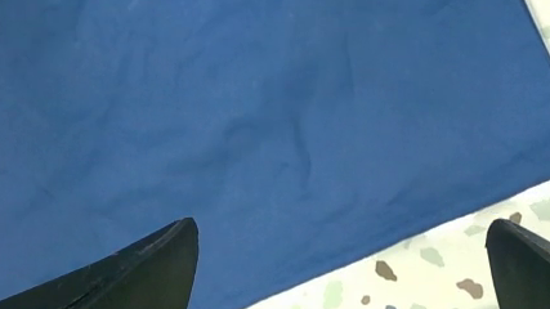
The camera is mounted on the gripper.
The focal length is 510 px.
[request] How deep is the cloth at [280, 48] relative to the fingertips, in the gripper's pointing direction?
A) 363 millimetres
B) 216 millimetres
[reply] B
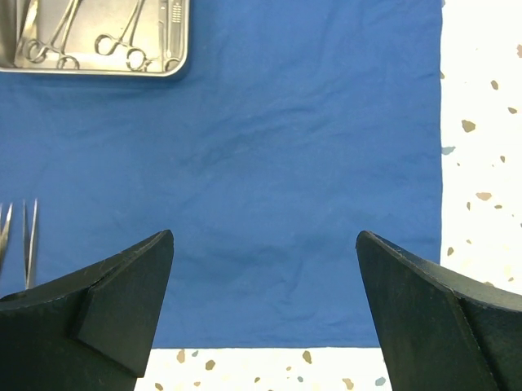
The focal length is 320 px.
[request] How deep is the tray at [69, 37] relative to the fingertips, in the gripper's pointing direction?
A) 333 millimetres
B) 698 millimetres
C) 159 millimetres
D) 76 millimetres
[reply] A
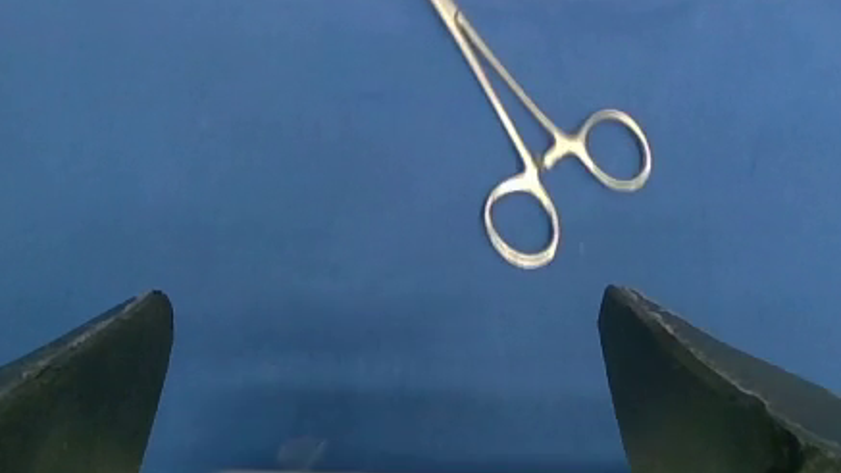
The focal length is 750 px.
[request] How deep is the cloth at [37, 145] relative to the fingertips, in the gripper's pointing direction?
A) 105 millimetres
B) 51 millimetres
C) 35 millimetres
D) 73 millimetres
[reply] D
